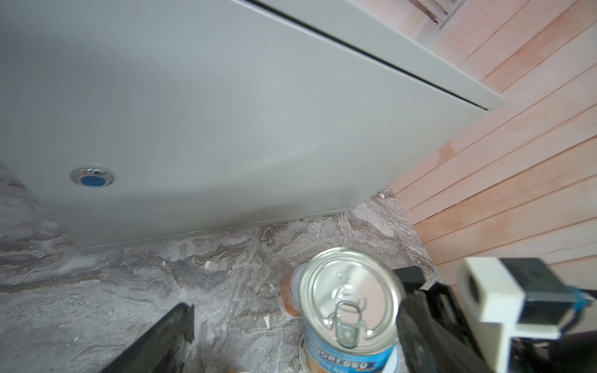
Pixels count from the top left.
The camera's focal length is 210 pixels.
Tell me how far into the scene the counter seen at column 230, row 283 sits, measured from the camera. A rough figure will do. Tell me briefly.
About 347 mm.
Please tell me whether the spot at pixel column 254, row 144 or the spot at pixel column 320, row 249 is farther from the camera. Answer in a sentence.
The spot at pixel column 320, row 249 is the farther one.
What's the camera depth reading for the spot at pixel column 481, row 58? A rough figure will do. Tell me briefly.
Roughly 569 mm from the viewpoint.
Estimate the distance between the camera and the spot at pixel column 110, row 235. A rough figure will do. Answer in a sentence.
The camera is 268 mm from the spot at pixel column 110, row 235.
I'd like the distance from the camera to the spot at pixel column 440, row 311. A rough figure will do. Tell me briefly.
Estimated at 207 mm.
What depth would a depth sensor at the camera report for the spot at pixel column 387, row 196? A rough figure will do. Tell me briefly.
Depth: 684 mm.
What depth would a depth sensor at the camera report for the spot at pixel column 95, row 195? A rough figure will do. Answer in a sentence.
It's about 199 mm away.
